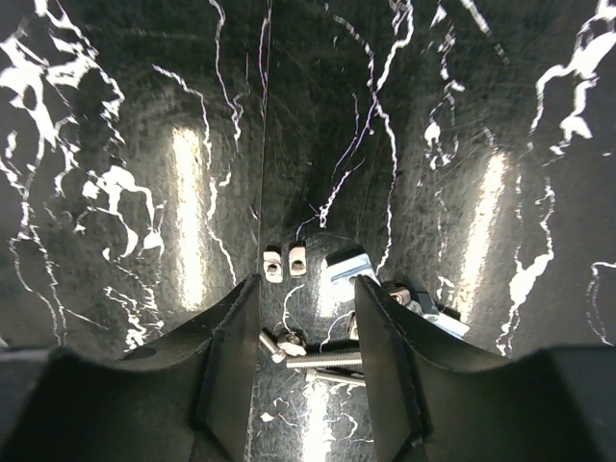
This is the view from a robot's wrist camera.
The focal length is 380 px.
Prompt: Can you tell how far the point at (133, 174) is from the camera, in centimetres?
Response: It's roughly 16.2 cm from the lens.

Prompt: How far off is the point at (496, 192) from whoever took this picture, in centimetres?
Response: Around 16.1 cm.

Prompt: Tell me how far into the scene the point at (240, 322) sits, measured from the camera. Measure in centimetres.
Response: 10.4 cm or so.

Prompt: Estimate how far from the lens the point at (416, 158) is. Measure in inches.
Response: Somewhere near 6.2 in.

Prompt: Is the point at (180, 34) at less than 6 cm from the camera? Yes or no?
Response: No

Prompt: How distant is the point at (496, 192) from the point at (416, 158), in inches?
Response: Just about 1.5 in.

